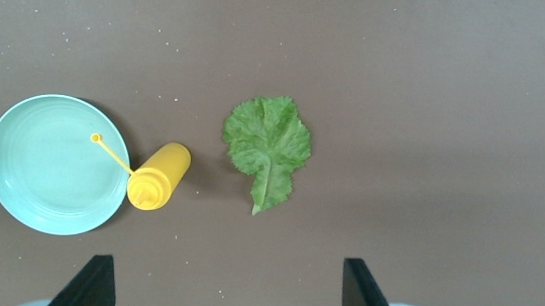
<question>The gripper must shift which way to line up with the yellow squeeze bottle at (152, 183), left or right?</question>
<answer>Left.</answer>
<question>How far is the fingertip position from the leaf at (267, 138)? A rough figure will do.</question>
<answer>38 centimetres.</answer>
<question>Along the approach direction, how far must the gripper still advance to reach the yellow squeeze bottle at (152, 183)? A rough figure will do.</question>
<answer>24 centimetres.</answer>
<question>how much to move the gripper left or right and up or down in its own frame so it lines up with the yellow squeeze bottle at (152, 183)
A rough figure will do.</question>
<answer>Left: 10 centimetres and down: 3 centimetres.</answer>
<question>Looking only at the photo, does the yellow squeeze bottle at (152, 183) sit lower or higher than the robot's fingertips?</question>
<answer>Higher.</answer>
